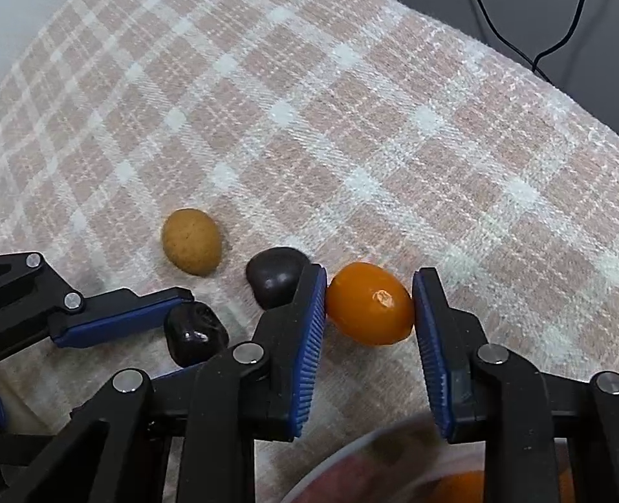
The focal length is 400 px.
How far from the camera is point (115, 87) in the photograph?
0.20 meters

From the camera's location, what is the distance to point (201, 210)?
6.80 inches

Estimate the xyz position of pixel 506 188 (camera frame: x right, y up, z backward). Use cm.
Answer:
(7.6, 2.3, -14.0)

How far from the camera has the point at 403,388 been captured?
0.461 ft

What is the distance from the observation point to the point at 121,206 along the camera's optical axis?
18.6 centimetres

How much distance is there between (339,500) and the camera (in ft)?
0.38

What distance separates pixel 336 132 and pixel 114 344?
14.6 cm

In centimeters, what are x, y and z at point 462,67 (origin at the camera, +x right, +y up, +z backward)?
(6.6, 7.9, -15.0)

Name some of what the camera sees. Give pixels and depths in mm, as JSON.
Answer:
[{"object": "small orange fruit", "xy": [369, 303], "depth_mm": 120}]

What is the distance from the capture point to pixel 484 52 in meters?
0.15

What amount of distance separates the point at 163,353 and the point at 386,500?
0.359 ft

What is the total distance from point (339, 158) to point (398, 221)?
3.6 centimetres

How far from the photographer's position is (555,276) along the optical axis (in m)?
0.13

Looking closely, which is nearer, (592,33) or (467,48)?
(467,48)

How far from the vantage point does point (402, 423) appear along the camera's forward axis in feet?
0.36

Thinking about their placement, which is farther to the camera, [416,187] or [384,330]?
[416,187]

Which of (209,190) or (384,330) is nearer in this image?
(384,330)

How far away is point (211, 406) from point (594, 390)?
0.07 metres
